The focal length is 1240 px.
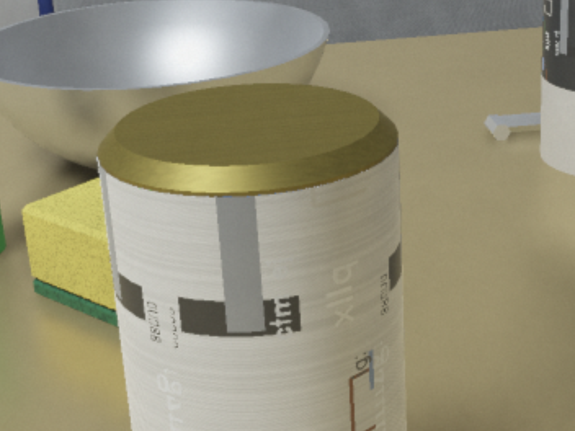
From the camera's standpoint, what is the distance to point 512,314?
1.462 ft

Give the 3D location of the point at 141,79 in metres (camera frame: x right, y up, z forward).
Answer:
(-0.080, 0.075, 0.691)

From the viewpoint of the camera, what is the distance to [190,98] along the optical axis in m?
0.292

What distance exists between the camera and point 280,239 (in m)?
0.250

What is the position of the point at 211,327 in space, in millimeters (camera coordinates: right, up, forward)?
(-16, -23, 258)

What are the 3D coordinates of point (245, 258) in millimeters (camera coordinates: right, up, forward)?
(-8, -9, 251)

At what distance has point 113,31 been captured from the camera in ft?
2.278

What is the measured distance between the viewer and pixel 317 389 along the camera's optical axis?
10.43 inches

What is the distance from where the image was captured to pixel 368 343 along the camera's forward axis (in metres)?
0.269

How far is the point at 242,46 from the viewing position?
2.248 ft

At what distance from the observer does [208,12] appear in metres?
0.695

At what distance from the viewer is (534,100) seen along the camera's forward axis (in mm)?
680
